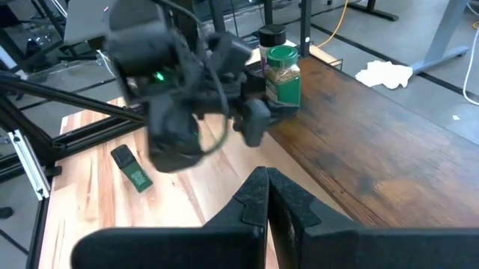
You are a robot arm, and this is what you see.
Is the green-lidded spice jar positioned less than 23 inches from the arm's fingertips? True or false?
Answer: True
